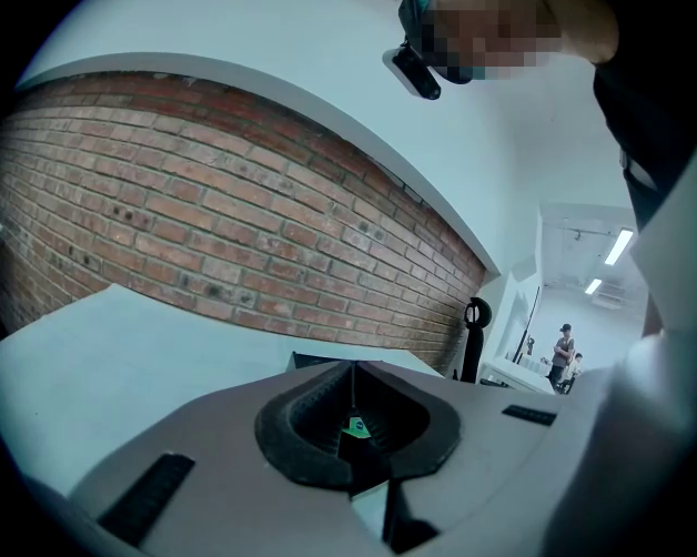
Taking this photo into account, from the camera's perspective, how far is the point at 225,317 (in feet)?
1.371

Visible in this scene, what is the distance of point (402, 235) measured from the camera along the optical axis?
2.133ft

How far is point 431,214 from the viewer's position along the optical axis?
70.5 centimetres

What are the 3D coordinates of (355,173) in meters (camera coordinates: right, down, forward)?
(0.023, -0.355, 0.512)

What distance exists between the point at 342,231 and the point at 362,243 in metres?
0.086

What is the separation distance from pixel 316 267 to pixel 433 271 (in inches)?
22.97

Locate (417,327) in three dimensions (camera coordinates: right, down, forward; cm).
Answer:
(35.6, 25.5, 80.5)

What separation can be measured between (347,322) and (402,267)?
1.036 ft

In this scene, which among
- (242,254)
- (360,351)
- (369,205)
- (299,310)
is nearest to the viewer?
(242,254)

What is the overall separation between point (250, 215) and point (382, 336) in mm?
666

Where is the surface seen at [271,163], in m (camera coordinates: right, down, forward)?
(-0.220, -0.327, 0.399)

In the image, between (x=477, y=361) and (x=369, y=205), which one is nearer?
(x=369, y=205)

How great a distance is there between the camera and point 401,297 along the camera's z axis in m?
0.708

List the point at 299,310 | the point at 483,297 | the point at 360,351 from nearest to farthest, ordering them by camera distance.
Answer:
the point at 299,310, the point at 360,351, the point at 483,297

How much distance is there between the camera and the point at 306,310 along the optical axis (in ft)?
1.735

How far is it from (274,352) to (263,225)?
34.9cm

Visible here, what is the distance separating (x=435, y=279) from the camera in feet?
2.625

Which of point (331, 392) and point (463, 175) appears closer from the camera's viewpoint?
point (331, 392)

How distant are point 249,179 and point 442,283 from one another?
0.949 meters

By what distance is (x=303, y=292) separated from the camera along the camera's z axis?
0.513 metres

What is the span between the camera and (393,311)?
0.702 metres

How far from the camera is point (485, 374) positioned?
37.48 inches

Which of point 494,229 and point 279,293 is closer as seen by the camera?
point 279,293
